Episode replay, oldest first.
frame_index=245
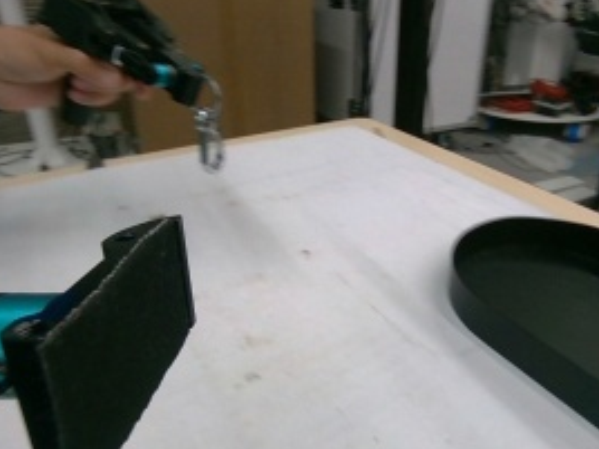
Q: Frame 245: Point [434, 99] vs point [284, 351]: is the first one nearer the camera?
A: no
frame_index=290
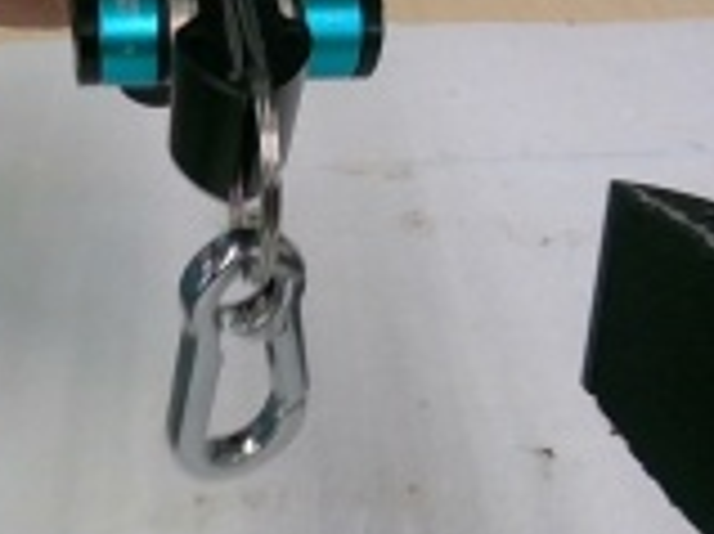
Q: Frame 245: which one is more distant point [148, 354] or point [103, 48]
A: point [103, 48]
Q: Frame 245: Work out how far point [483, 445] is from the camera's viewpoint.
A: 9.4 inches
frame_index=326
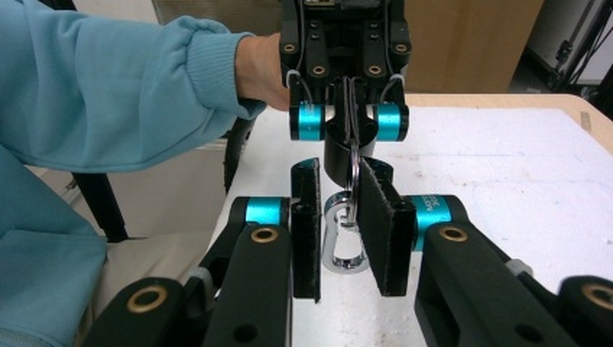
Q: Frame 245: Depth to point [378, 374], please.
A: 11.3 inches
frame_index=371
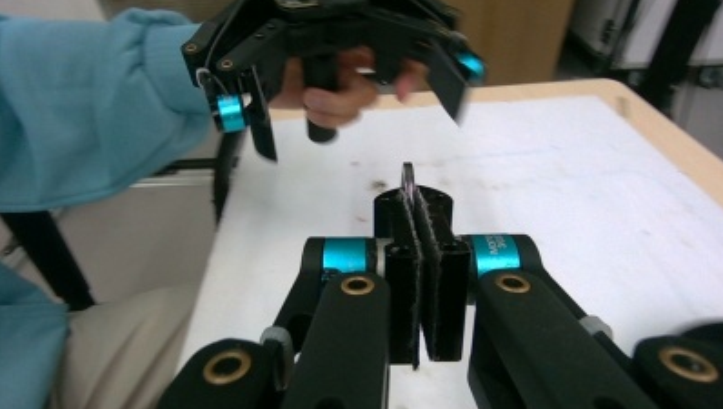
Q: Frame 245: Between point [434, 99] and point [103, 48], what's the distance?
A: 95.1 inches
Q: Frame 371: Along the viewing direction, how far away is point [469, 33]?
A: 75.7 inches
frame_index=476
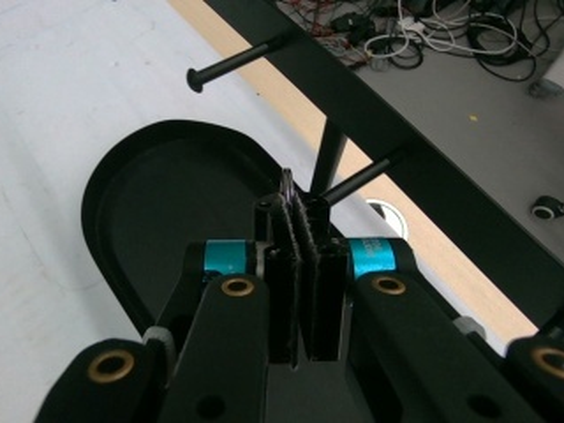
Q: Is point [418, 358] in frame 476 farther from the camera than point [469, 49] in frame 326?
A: no
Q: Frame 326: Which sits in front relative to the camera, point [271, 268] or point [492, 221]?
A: point [271, 268]
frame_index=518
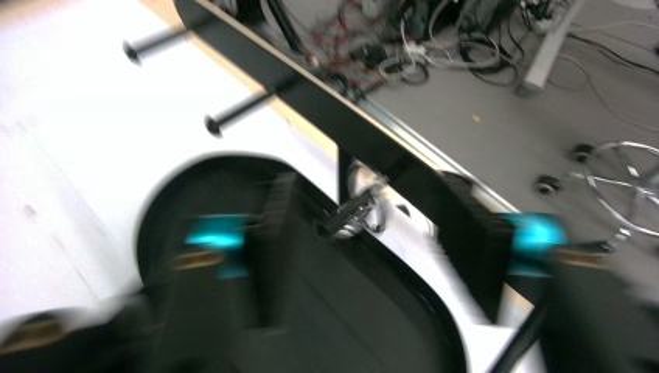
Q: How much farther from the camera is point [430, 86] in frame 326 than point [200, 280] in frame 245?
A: 63.3 inches
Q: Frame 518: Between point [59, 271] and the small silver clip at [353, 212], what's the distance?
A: 11.7 inches
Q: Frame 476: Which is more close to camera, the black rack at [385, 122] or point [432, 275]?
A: the black rack at [385, 122]
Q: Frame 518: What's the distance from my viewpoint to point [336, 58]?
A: 56.4 inches
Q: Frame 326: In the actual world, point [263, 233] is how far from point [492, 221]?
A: 13.7 inches
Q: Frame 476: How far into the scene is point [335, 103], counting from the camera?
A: 5.8 inches
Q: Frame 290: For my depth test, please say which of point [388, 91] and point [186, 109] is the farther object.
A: point [388, 91]
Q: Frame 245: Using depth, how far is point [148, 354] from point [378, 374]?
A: 9.1 inches
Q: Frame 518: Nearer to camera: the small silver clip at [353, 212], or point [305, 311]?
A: the small silver clip at [353, 212]
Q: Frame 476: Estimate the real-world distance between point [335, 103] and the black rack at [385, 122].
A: 0.9 inches
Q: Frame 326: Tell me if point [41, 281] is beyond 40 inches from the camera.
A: no
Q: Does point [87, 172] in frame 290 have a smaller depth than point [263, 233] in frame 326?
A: no
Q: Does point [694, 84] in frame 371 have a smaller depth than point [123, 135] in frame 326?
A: no
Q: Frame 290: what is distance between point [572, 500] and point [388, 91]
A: 10.1 inches
